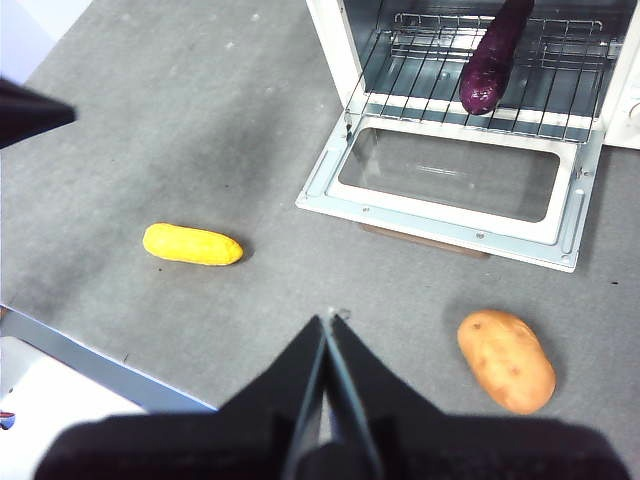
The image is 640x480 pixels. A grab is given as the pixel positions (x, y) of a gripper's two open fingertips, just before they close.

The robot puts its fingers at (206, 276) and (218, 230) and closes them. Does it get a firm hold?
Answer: Yes

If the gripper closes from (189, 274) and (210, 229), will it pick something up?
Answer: Yes

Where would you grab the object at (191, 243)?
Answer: [[177, 280], [208, 222]]

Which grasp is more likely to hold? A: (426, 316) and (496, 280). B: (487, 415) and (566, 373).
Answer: B

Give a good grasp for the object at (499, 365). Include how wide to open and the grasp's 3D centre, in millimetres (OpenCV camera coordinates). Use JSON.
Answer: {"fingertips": [[461, 377], [548, 341]], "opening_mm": 82, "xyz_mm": [156, 107, 400]}

